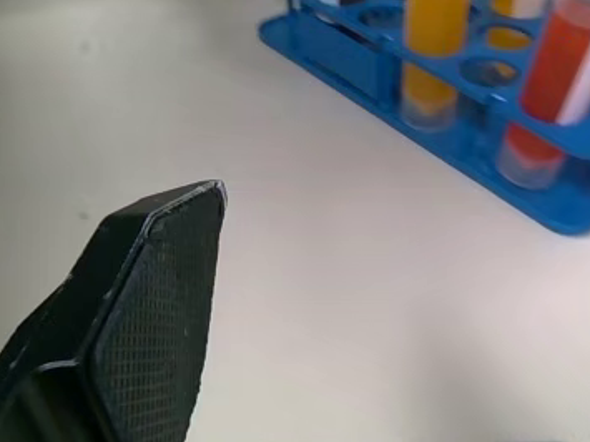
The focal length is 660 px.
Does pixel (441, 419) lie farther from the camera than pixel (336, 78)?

No.

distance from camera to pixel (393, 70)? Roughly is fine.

34 cm.

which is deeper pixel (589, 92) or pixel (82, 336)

Pixel (589, 92).

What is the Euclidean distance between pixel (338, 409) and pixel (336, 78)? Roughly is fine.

20 cm.

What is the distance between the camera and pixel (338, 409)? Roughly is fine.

22 cm.

